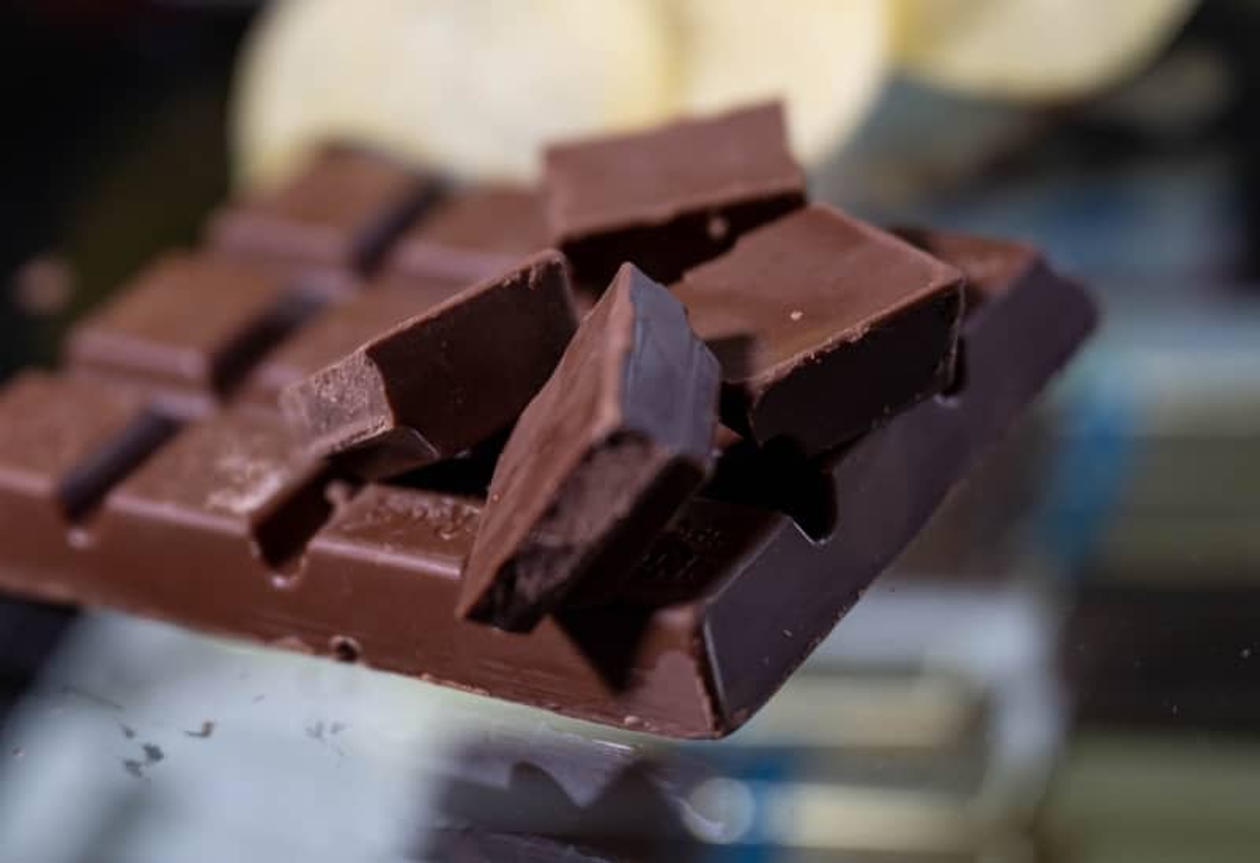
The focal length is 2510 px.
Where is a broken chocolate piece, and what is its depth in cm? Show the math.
Location: (597, 457)
Edge pixels: (500, 624), (682, 309)
Apparent size = √((682 − 500)² + (624 − 309)²) = 364 px
Real size ≈ 2.4 cm
Distance from the camera = focal length × real size / apparent size = 2510 × 2.4 / 364 = 16.5 cm
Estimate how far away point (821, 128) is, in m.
0.239
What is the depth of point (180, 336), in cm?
22.3
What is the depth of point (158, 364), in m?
0.221
